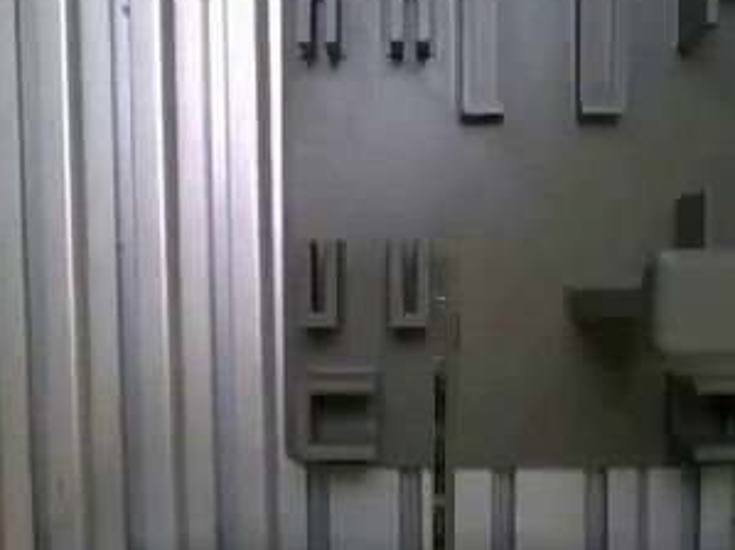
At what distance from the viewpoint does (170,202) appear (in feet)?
1.350

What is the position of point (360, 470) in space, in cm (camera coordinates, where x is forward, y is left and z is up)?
(40.5, 0.3, -8.3)

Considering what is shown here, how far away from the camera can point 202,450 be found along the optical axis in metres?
0.405

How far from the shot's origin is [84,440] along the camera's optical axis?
405 mm

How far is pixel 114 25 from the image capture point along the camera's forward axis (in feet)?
1.369

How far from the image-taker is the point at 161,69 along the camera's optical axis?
41.2 centimetres

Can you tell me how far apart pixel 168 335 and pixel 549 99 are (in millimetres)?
185

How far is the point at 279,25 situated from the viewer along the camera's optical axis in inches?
16.22

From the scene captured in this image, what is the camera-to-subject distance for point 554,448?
400mm

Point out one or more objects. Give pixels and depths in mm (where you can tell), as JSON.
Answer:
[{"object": "ram", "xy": [441, 477]}, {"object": "ribbed table", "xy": [74, 261], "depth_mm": 410}, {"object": "holder plate", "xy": [539, 182], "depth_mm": 401}]

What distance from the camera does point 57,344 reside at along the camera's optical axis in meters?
0.407

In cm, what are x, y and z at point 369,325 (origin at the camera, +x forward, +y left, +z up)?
(40.1, -0.1, -2.1)

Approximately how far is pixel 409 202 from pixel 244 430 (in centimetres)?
11.8

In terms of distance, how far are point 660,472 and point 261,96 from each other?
23.0 centimetres

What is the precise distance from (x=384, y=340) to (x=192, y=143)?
0.114 metres
